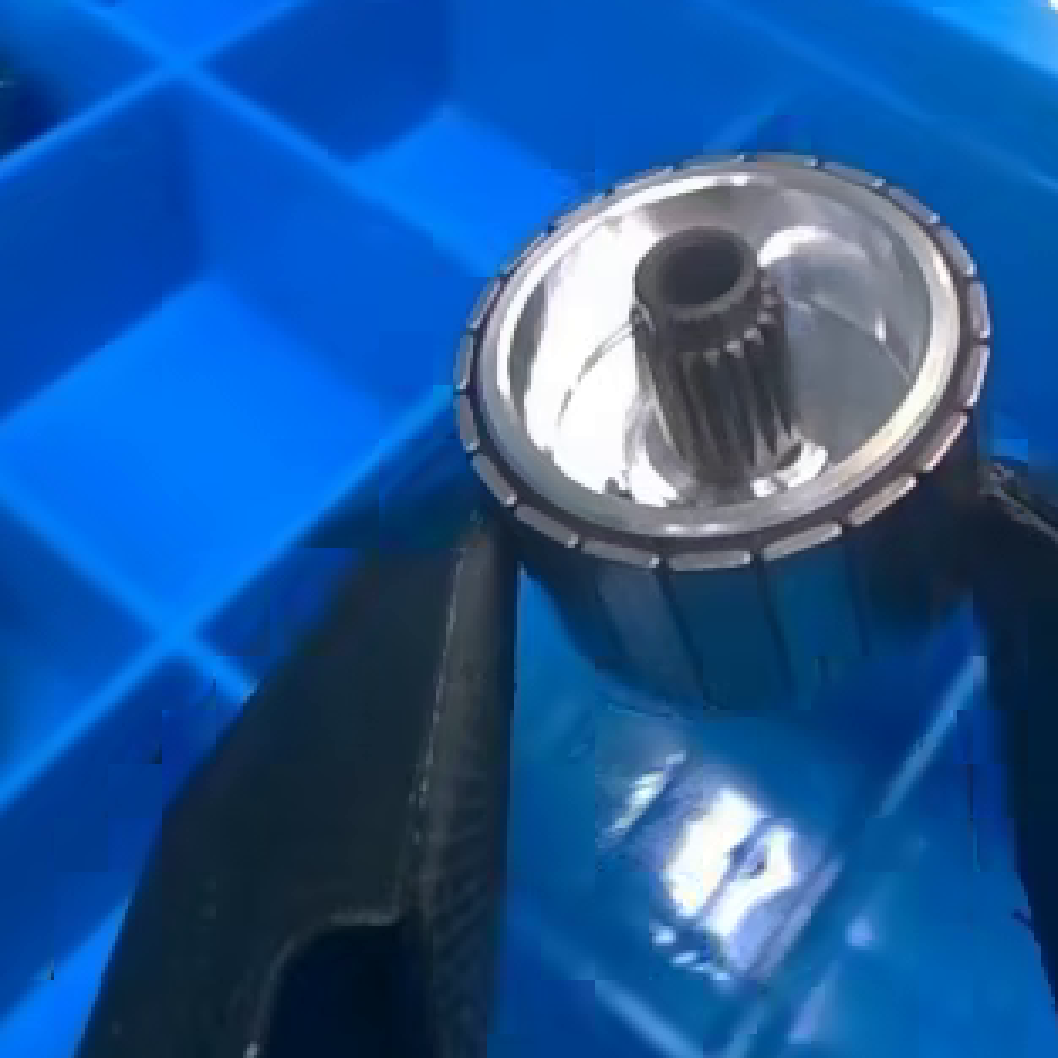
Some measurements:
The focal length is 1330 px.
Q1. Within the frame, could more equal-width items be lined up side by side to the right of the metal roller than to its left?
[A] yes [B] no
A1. B

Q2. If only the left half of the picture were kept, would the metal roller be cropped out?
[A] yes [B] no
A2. A

